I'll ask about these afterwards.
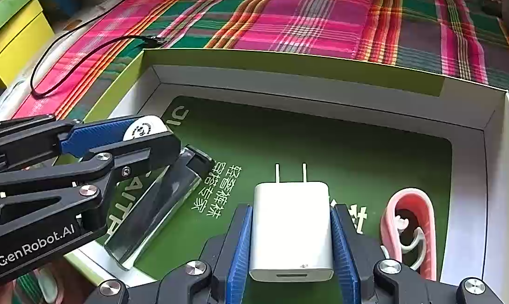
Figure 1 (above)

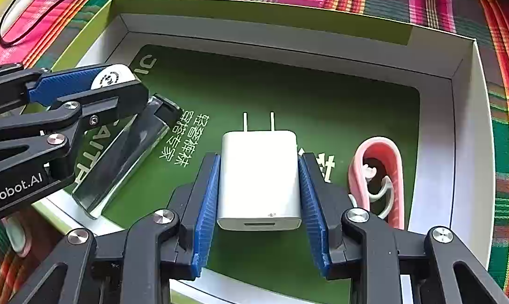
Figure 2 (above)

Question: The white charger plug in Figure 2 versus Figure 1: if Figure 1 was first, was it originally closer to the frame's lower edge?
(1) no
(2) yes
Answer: 2

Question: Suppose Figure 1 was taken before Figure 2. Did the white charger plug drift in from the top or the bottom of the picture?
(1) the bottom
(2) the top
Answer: 1

